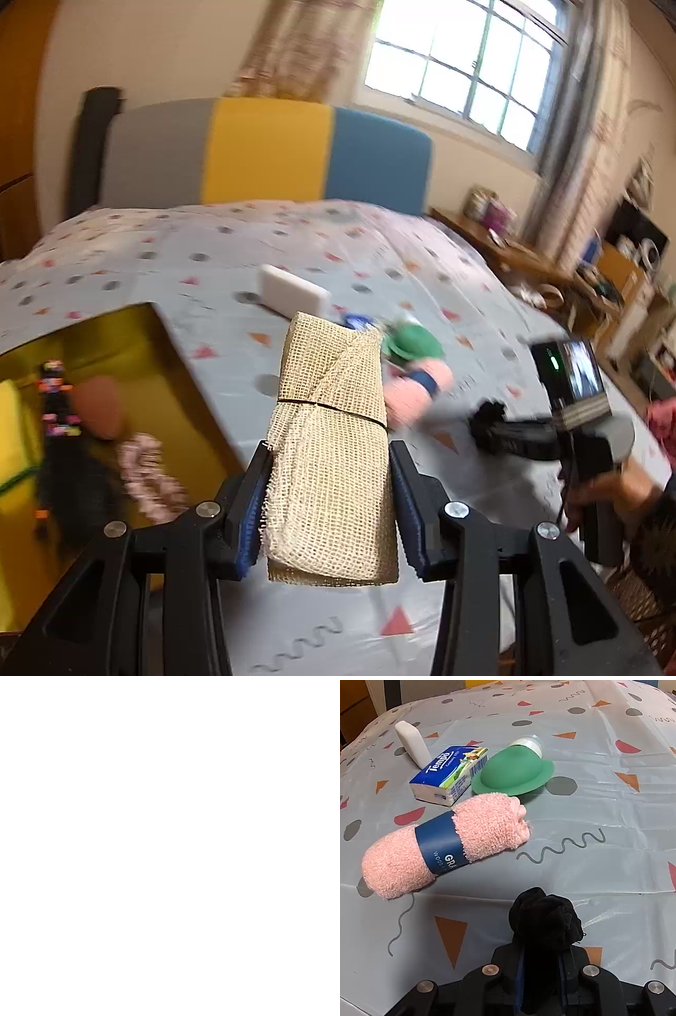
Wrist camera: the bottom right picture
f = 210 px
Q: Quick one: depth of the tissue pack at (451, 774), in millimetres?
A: About 188 millimetres.
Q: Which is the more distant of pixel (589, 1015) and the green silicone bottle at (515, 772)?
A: Probably the green silicone bottle at (515, 772).
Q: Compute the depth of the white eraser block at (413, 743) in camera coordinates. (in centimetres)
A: It's roughly 21.3 centimetres from the lens.
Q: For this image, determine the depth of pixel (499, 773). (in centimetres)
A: The camera is 16.7 centimetres from pixel (499, 773).
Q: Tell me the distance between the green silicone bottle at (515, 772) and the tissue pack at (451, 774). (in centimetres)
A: About 6.4 centimetres, straight-line.
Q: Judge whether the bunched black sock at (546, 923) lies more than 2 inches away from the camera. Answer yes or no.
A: yes
